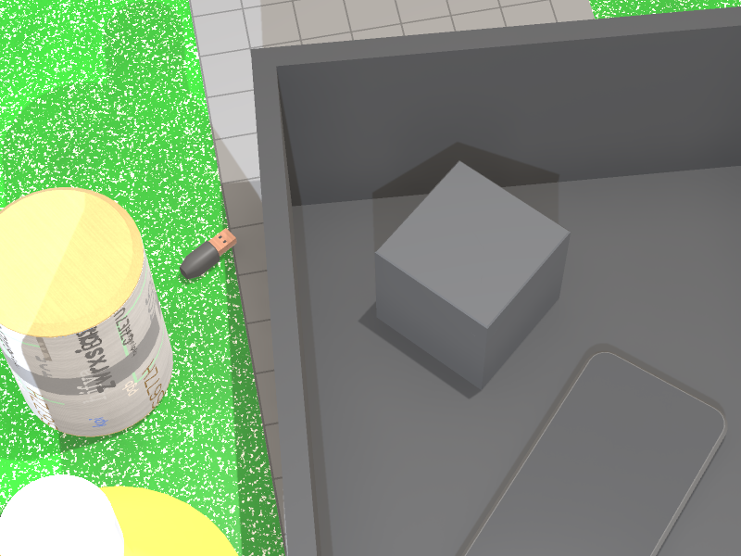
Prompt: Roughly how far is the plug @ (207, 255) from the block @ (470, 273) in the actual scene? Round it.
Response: Approximately 14 cm.

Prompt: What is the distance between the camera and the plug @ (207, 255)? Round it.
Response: Approximately 79 cm.

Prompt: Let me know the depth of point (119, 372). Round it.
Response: Approximately 71 cm.

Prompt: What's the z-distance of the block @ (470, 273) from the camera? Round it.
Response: Approximately 72 cm.

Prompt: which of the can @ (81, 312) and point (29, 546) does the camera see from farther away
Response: The can @ (81, 312).

